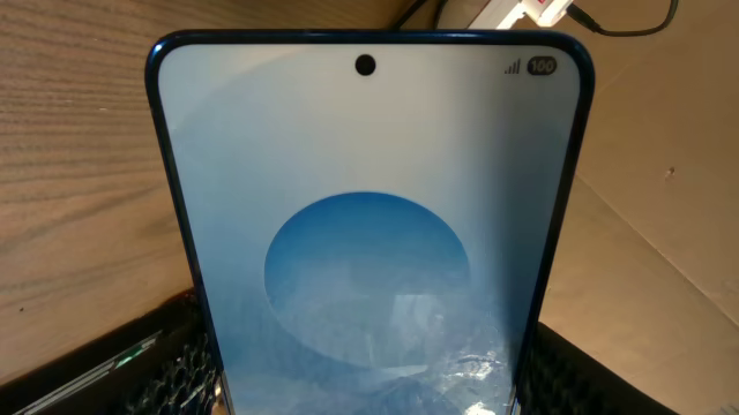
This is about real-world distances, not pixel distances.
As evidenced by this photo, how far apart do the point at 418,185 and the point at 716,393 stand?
1033mm

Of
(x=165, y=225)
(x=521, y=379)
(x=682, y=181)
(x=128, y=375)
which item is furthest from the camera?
(x=682, y=181)

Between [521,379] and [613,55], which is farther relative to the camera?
[613,55]

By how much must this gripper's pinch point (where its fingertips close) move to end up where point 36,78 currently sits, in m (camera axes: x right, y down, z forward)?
(-0.106, -0.075, 0.023)

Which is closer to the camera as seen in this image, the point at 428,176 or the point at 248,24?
the point at 428,176

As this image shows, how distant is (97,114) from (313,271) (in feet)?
0.418

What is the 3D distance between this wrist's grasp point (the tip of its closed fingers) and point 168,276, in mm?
293

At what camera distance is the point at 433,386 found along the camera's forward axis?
0.289ft

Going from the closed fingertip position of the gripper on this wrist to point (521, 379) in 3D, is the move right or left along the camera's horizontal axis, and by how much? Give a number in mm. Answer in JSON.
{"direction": "right", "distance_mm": 37}

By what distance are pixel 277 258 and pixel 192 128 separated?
29 mm

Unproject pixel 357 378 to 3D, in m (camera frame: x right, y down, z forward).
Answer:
(-0.004, 0.040, 0.087)

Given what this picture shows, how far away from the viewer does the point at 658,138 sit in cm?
71.0

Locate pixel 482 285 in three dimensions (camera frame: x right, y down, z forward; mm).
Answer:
(23, 16, 78)

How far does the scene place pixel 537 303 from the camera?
7.9 cm

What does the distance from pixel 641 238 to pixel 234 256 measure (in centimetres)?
89.0

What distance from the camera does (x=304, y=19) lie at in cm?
19.1

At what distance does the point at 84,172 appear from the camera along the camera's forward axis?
0.163 m

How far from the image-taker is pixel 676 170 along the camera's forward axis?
708 mm

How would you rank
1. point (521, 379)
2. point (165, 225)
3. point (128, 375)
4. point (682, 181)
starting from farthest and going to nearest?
point (682, 181) > point (165, 225) > point (521, 379) > point (128, 375)

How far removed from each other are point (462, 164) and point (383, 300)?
3.3cm

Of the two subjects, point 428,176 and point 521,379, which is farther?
point 521,379

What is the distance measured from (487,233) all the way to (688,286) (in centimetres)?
90.5

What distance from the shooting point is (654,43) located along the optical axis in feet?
2.240

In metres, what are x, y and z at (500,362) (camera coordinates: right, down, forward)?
(0.029, 0.035, 0.085)

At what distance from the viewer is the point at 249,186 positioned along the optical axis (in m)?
0.070

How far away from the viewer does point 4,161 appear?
132 millimetres

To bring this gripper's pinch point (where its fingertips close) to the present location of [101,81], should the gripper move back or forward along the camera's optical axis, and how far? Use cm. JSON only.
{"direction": "forward", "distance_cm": 4.0}
